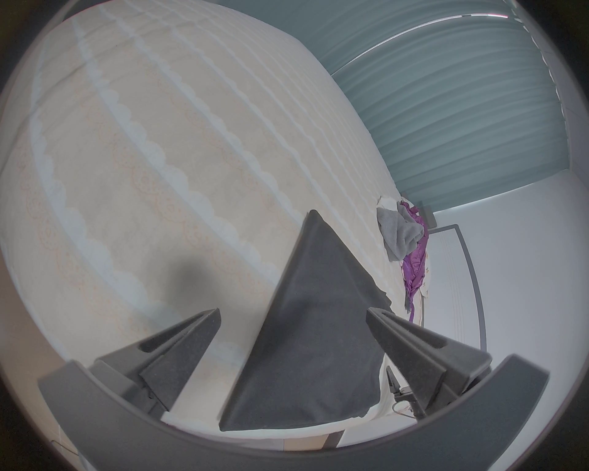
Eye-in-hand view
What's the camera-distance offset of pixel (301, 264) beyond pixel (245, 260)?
roughly 29 mm
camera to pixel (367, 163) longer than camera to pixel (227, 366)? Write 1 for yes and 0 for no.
1
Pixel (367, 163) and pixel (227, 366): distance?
roughly 683 mm
